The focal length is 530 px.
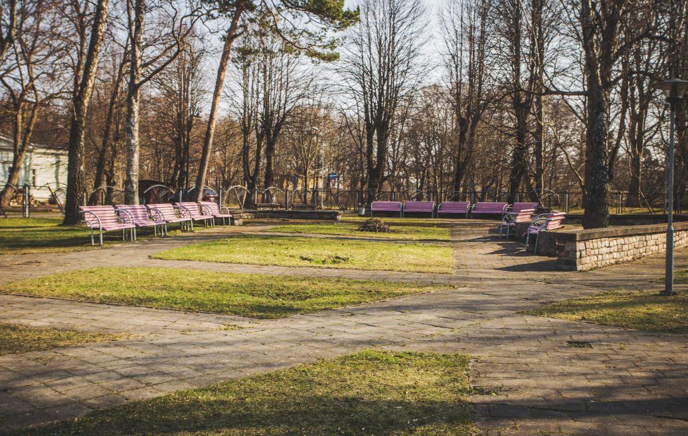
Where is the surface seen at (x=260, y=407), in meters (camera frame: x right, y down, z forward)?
(-0.54, 1.22, 3.41)

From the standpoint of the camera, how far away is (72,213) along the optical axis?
1753 cm

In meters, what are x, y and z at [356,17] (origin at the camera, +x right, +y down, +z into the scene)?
(0.46, -7.06, 18.59)

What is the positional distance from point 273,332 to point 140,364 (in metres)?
1.50

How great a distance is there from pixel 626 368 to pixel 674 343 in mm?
1220

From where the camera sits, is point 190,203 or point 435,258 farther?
point 190,203

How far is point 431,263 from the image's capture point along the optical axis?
11.1m

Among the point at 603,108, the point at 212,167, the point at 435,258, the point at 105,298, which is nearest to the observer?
the point at 105,298

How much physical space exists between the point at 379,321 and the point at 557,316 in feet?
7.19

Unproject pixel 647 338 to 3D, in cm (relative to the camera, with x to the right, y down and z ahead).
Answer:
(309, 123, 537)

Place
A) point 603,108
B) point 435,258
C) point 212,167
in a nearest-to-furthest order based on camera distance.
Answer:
1. point 435,258
2. point 603,108
3. point 212,167

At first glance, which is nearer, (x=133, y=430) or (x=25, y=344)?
(x=133, y=430)

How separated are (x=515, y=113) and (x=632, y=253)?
15170 mm

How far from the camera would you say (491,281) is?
29.7ft

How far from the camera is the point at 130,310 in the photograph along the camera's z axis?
641 centimetres

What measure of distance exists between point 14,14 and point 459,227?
17820mm

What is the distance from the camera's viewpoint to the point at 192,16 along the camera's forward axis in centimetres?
1712

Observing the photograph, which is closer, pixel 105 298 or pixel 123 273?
pixel 105 298

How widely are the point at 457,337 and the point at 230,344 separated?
2.25 m

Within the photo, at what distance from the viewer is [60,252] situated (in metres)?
11.8

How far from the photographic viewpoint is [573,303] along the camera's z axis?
711 cm

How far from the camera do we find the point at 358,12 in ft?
61.1

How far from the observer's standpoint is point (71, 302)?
22.3ft
